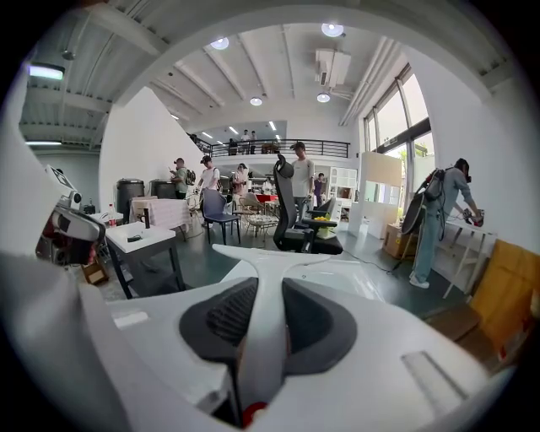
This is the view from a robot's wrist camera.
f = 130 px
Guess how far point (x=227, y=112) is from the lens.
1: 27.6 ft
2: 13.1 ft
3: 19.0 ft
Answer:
3: 19.0 ft
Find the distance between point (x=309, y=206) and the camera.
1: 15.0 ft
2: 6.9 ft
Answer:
2: 6.9 ft
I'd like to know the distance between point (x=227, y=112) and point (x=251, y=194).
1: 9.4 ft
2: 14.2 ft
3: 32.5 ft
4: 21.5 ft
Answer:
4: 21.5 ft
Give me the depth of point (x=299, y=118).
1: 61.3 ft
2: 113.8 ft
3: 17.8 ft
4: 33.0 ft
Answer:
3: 17.8 ft
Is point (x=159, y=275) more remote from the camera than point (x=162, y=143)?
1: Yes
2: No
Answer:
2: No
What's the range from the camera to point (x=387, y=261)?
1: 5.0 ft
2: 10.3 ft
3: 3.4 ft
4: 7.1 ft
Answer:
1: 5.0 ft
